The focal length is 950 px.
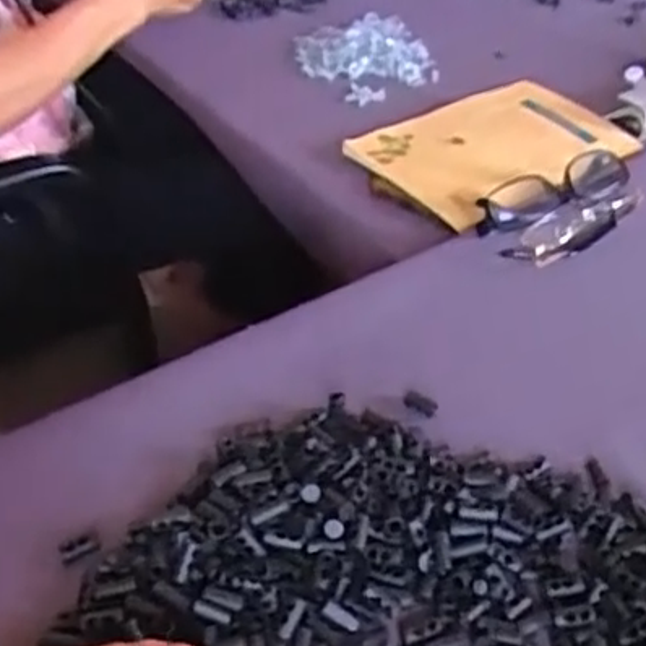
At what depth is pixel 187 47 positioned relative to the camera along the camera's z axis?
2.985ft

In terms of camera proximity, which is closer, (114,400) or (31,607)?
(31,607)

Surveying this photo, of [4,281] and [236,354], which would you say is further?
[4,281]

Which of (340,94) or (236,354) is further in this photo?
(340,94)

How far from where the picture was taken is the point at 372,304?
58.2cm

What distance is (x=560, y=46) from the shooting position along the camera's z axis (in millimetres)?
1031

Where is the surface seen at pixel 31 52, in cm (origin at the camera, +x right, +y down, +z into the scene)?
(-24.4, -22.7, 81.6)

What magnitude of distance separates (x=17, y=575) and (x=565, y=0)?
88.9cm

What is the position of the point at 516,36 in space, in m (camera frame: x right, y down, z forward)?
(0.217, -0.321, 1.044)

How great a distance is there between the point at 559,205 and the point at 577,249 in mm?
38

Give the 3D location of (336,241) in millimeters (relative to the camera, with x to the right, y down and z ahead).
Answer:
(12, -72, 833)

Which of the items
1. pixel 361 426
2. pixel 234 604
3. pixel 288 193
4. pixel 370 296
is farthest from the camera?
pixel 288 193

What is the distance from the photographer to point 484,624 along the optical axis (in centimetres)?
42.5

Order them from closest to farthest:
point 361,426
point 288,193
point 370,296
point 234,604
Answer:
point 234,604
point 361,426
point 370,296
point 288,193

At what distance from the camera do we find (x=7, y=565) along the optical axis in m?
0.44

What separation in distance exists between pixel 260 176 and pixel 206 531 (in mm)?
473

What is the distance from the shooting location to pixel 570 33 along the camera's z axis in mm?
1040

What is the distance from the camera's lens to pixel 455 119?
0.79 metres

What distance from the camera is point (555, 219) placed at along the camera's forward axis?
0.66 metres

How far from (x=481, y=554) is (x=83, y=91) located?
0.56 meters

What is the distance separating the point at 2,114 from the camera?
760mm

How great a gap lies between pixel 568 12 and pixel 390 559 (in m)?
0.81

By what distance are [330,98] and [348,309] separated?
1.197 ft
